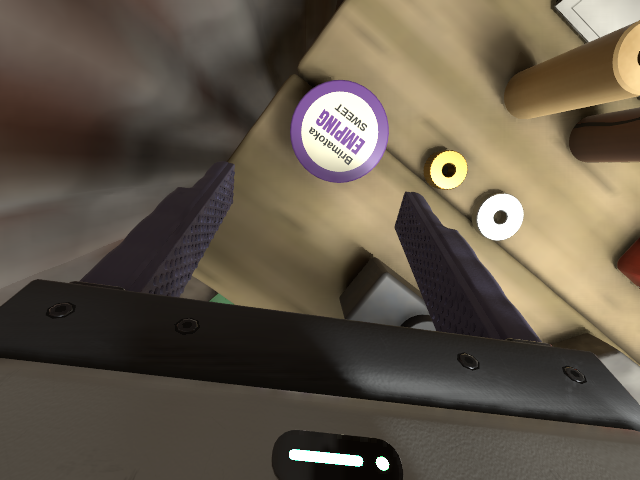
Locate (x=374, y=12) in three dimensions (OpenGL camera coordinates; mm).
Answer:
(43, 179, -282)

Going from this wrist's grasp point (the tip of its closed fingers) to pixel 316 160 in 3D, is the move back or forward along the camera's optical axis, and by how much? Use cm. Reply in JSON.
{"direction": "forward", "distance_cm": 4.7}

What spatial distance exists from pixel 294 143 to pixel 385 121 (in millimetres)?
66

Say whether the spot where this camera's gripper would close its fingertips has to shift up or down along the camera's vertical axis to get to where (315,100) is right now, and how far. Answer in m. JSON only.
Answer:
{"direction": "up", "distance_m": 0.071}

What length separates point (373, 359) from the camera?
0.235ft

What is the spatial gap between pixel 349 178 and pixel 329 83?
6.6cm

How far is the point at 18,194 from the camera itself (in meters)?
0.214

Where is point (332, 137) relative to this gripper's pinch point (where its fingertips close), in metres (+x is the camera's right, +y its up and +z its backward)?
(0.010, 0.047, -0.044)

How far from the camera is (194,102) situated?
13.92 inches

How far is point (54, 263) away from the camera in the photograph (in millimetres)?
320

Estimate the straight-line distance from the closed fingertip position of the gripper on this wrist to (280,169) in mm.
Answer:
107

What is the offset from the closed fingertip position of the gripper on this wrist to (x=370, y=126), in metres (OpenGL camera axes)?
(0.037, 0.055, -0.044)

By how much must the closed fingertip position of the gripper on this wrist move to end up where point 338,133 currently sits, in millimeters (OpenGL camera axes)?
(14, 50, -44)

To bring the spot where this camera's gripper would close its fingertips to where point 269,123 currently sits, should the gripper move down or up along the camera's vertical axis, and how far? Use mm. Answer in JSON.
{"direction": "up", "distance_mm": 71}

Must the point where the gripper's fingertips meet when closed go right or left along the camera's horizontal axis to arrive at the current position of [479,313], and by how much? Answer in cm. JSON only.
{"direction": "right", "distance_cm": 5.1}

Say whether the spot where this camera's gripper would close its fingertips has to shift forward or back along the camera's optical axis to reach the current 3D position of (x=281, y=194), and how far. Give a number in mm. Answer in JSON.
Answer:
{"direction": "forward", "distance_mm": 101}

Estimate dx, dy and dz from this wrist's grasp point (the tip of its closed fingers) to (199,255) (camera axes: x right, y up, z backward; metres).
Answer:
(-0.048, -0.031, 0.060)

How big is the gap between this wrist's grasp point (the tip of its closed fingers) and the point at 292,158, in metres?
0.107

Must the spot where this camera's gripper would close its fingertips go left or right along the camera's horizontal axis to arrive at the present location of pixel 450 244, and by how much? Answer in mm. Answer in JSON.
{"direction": "right", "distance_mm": 56}

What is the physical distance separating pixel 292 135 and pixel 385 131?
0.215 ft
